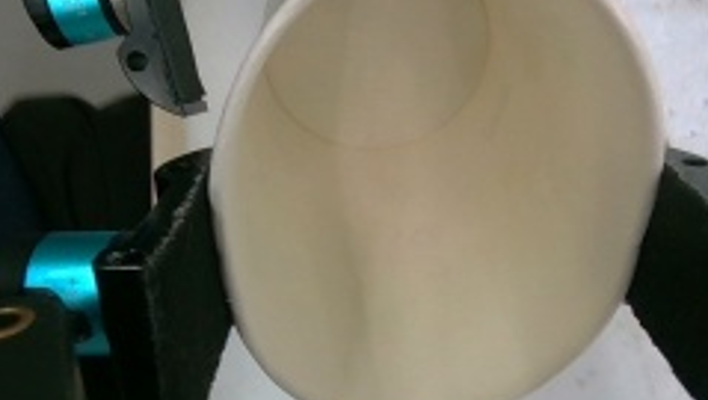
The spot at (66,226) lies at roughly 346 millimetres from the camera.
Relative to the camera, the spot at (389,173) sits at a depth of 150 millimetres.
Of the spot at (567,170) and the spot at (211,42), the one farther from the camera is the spot at (211,42).
